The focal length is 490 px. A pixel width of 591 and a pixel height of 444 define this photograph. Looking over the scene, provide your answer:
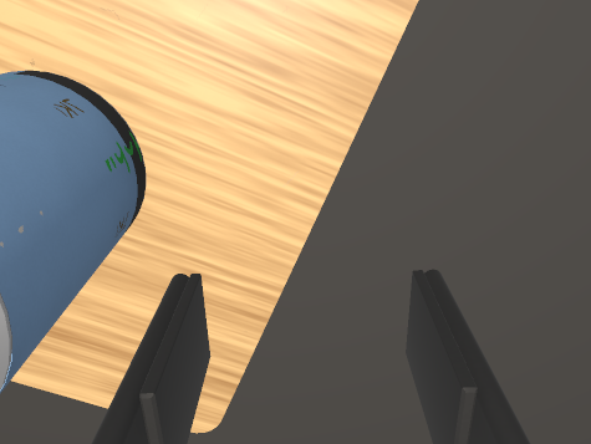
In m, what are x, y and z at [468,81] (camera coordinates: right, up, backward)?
(0.066, 0.054, -0.186)

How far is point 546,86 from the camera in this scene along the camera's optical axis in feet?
0.61

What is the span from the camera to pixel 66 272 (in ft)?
0.43

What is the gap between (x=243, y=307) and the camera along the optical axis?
22.7 centimetres

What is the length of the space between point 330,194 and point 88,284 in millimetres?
115

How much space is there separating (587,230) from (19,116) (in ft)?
0.72

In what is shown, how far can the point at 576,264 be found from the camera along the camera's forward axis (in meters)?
0.22

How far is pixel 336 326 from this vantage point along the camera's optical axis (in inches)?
9.09

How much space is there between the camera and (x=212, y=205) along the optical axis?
207mm

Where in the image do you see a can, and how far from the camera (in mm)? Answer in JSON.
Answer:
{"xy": [6, 228], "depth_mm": 108}

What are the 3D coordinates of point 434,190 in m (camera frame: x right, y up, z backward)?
(0.058, 0.013, -0.204)

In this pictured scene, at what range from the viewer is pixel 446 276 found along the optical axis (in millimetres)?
220

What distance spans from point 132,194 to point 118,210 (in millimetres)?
15

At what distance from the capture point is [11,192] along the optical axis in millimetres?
115
